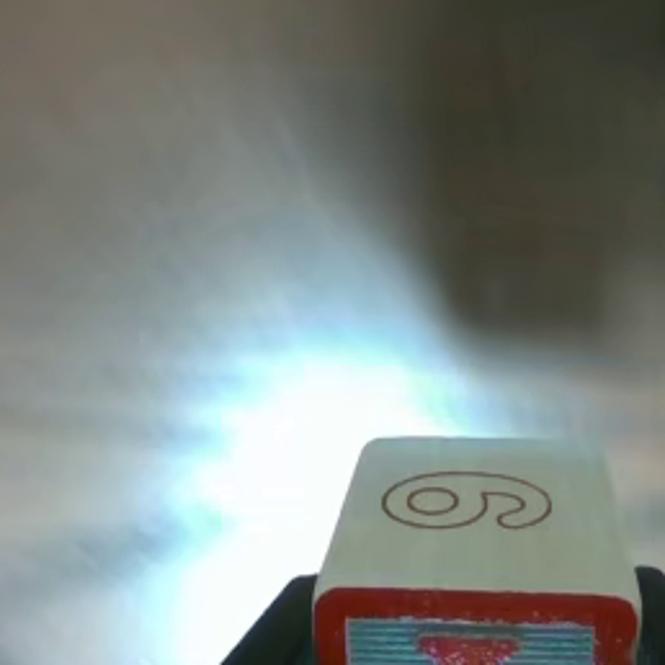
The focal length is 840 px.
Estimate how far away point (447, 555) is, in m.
0.079
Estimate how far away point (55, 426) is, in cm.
15.3
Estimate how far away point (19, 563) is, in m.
0.161
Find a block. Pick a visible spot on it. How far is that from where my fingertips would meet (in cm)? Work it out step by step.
Where the fingertips would meet: at (459, 639), depth ≈ 9.5 cm
Block: at (478, 601), depth ≈ 7.4 cm
Ahead = object depth − fingertip depth = 7.4 − 9.5 = -2.1 cm
Right of the fingertips ≈ 0.2 cm
Down from the fingertips ≈ -1.1 cm
Total distance = √(ahead² + right² + down²) = √((-2.1)² + 0.2² + (-1.1)²) = 2.4 cm
